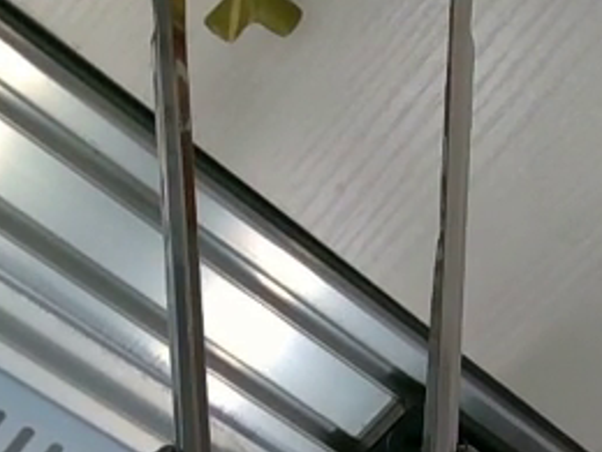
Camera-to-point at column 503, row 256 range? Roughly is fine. 0.28 m
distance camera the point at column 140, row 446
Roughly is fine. 0.30 m
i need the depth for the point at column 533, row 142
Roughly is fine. 0.27 m
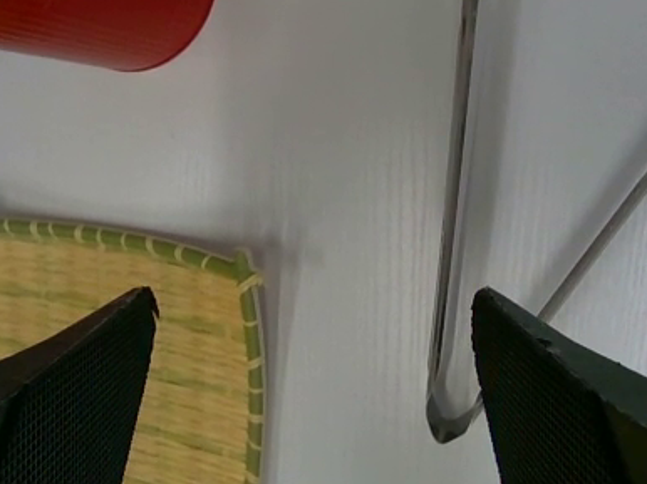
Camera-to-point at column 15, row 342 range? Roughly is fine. 0.40 m
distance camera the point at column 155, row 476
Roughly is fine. 0.38 m
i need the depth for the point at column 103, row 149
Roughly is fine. 0.37 m
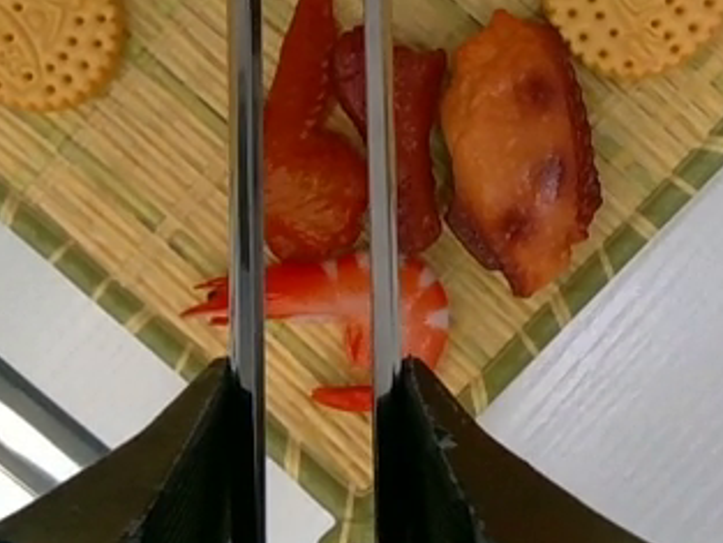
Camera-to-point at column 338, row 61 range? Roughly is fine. 0.24 m
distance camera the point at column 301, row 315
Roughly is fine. 0.26 m
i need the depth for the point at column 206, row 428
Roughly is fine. 0.11 m
